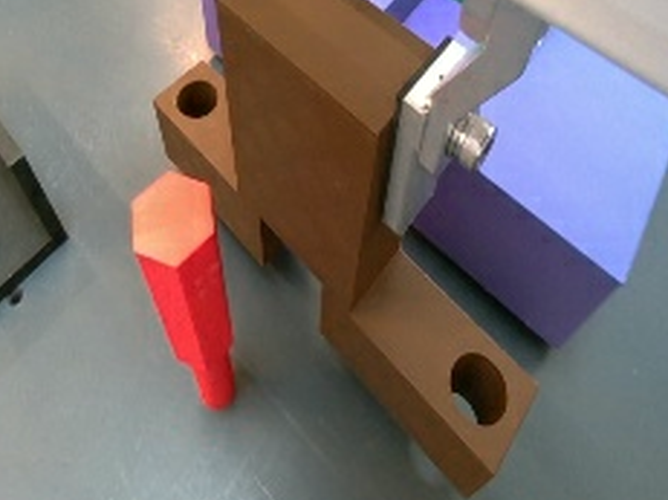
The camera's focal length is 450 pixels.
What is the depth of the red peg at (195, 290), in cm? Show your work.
Actual size ≈ 2.0 cm
Edge pixels: (151, 297), (223, 286)
Apparent size = √((223 − 151)² + (297 − 286)²) = 73 px
Depth = focal length × actual size / apparent size = 450 × 2.0 / 73 = 12.3 cm
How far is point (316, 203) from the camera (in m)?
0.15
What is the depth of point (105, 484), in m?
0.18
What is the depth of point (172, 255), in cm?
11.0
